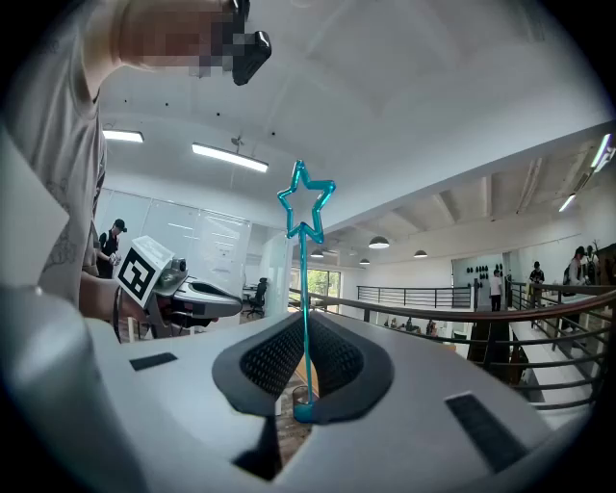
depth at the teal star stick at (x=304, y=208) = 3.38 m
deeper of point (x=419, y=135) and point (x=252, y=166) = Point (x=252, y=166)
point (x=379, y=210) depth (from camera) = 1.64 m
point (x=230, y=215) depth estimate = 2.73 m
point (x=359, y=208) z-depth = 1.82 m
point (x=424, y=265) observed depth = 5.41 m
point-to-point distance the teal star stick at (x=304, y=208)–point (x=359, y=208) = 1.77 m
